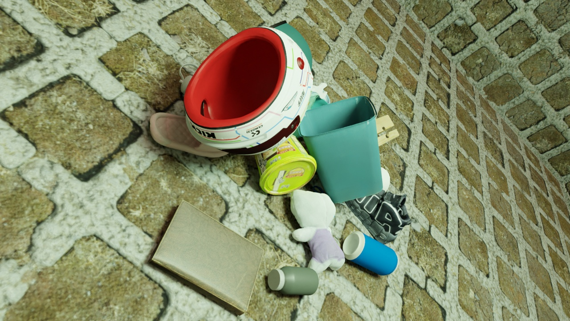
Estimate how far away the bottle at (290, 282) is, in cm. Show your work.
Edge pixels: (267, 280), (318, 281)
Physical size across the line of sight ≈ 11.2 cm
Apparent size = √((318 - 267)² + (281 - 280)²) = 51 px
Focal length ≈ 410 px
Distance from the camera = focal length · physical size / apparent size = 410 · 11.2 / 51 = 90.0 cm
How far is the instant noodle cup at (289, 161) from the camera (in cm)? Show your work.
Edge pixels: (260, 186), (313, 157)
Physical size across the line of sight ≈ 15.0 cm
Apparent size = √((313 - 260)² + (186 - 157)²) = 60 px
Distance from the camera = focal length · physical size / apparent size = 410 · 15.0 / 60 = 102.5 cm
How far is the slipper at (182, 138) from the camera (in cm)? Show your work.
Edge pixels: (150, 132), (227, 153)
Physical size across the line of sight ≈ 18.1 cm
Apparent size = √((227 - 150)² + (153 - 132)²) = 80 px
Distance from the camera = focal length · physical size / apparent size = 410 · 18.1 / 80 = 92.8 cm
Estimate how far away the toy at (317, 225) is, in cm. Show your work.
Edge pixels: (304, 190), (320, 273)
Physical size across the line of sight ≈ 20.7 cm
Apparent size = √((320 - 304)² + (273 - 190)²) = 85 px
Distance from the camera = focal length · physical size / apparent size = 410 · 20.7 / 85 = 99.8 cm
